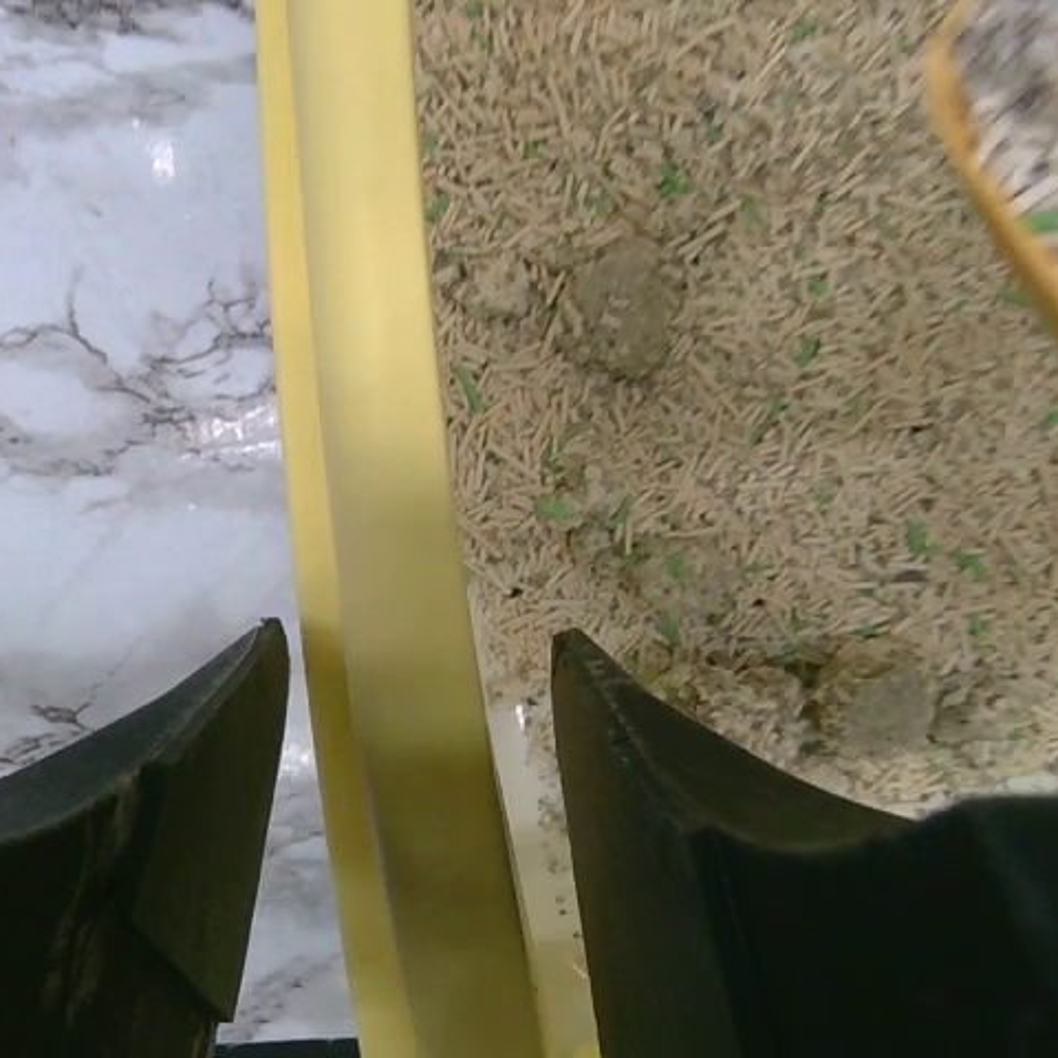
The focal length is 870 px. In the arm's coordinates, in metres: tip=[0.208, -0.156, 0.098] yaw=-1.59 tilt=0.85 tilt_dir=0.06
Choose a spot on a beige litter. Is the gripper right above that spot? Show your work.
Beige litter: at (774, 441)
Going straight down, the gripper lands at: (418, 648)
Gap right in the picture: about 0.080 m
Gap up in the picture: about 0.041 m
Picture right, in the arm's axes = (cos(yaw), sin(yaw)) = (cos(-1.59), sin(-1.59)) = (-0.019, -1.000)
Picture up, in the arm's axes = (-sin(yaw), cos(yaw)) = (1.000, -0.019)
Move = gap right * picture right + gap up * picture up = 0.080 * (-0.019, -1.000) + 0.041 * (1.000, -0.019) = (0.039, -0.081) m
Target = tip + move = (0.208, -0.156) + (0.039, -0.081) = (0.247, -0.237) m
Length of the move = sqrt(0.039^2 + (-0.081)^2) = 0.090 m
Lined up (within 0.02 m)? 0.090 >= 0.02, so no
